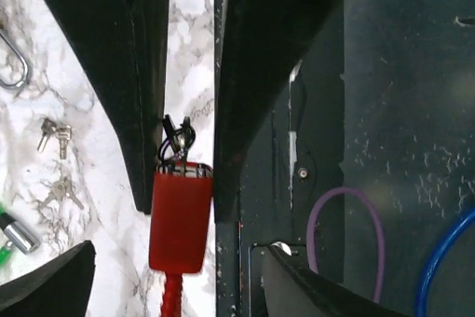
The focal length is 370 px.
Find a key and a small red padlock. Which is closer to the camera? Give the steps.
Key: at (47, 127), depth: about 44.6 cm
Small red padlock: at (183, 189), depth: about 10.4 cm
Comparison: 10.4 < 44.6
Closer: small red padlock
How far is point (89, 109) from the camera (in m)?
0.442
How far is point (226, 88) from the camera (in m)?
0.079
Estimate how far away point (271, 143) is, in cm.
43.3
